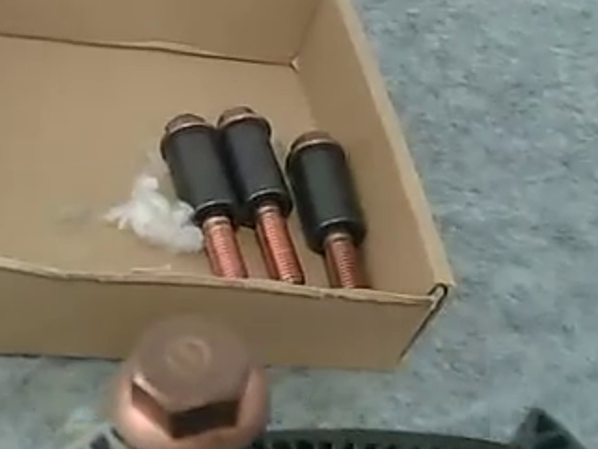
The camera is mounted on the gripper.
The surface at (503, 364) and the surface at (32, 103) are 19.1 cm apart.
Of the surface at (64, 423) and the surface at (32, 103), the more distant from the viewpoint is the surface at (32, 103).
Of the surface at (394, 32) and the surface at (54, 285), the one sitting further away is the surface at (394, 32).
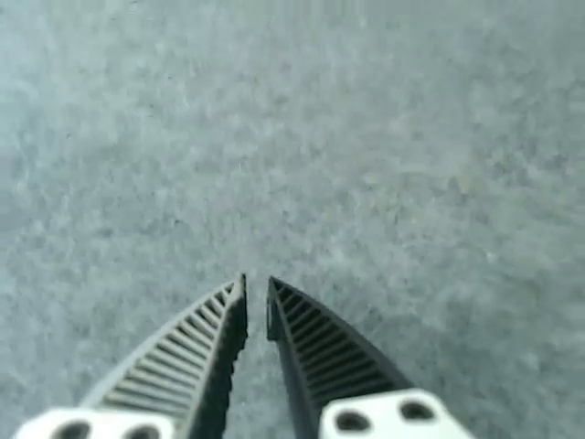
The surface at (491, 315) and the surface at (207, 358) are 13.4 cm apart.
Of the surface at (283, 91) and the surface at (207, 358), the more distant from the viewpoint is the surface at (283, 91).
Of the surface at (176, 390) and the surface at (353, 131), the one sitting further away is the surface at (353, 131).
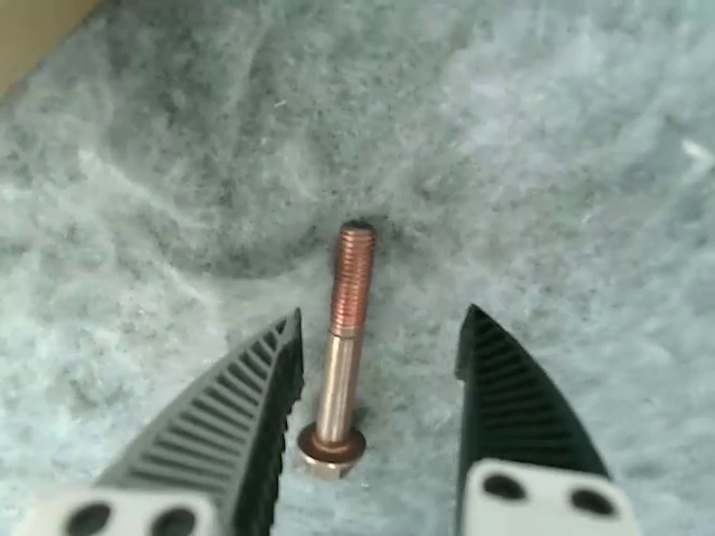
The surface at (497, 439) and the surface at (568, 221) are 6.8 cm apart.
Of the surface at (117, 447) and the surface at (130, 239), the more distant from the viewpoint is the surface at (117, 447).
Of the surface at (497, 439) and the surface at (566, 304), the one sitting further away is the surface at (566, 304).
